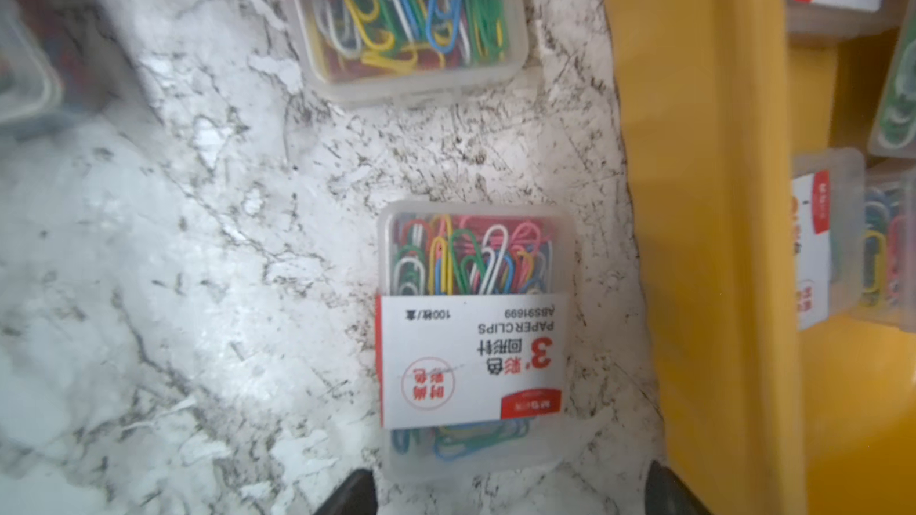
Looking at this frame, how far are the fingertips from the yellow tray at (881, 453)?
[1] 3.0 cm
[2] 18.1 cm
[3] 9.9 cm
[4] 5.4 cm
[2]
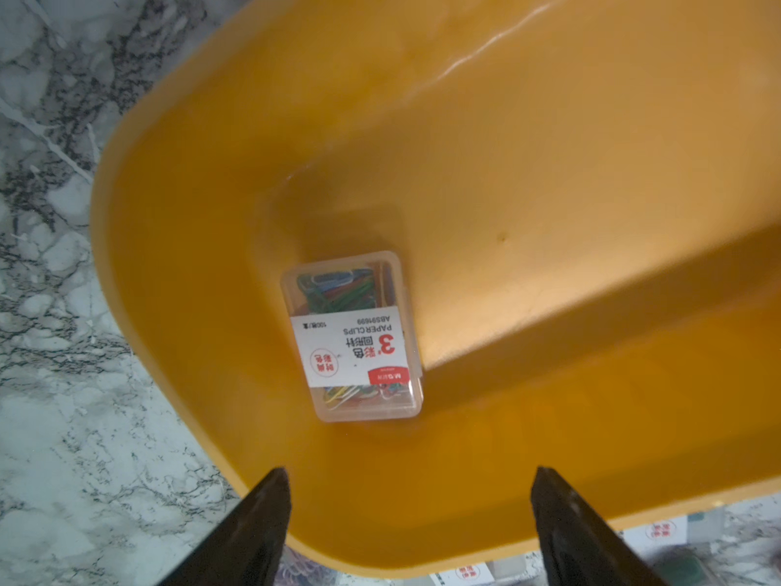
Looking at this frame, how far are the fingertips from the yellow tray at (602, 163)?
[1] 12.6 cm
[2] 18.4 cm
[1]
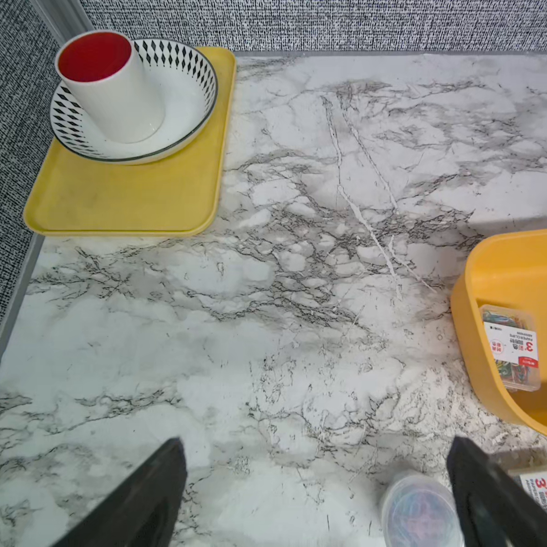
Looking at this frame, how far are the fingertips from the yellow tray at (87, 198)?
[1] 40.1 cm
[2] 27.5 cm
[1]
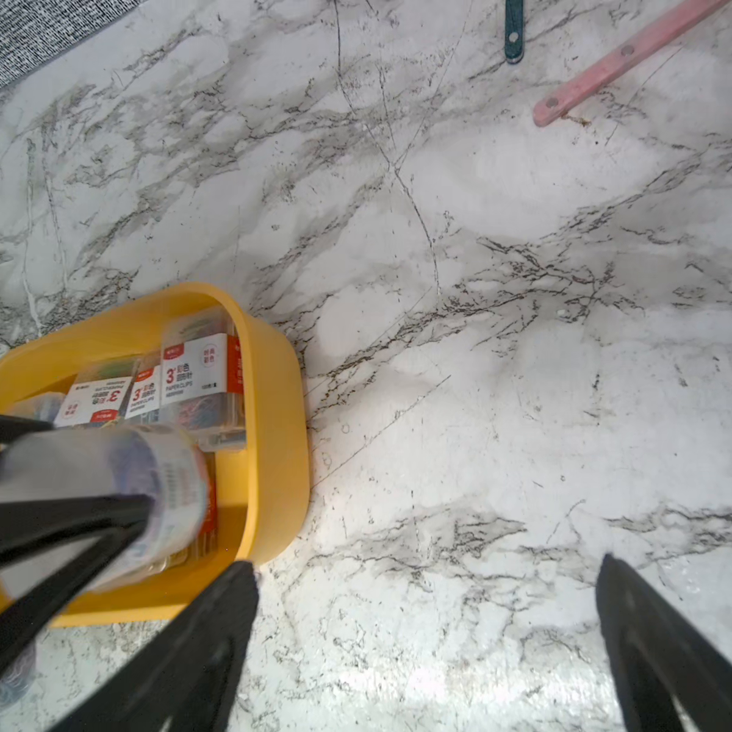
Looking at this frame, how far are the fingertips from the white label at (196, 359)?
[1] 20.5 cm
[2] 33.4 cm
[1]
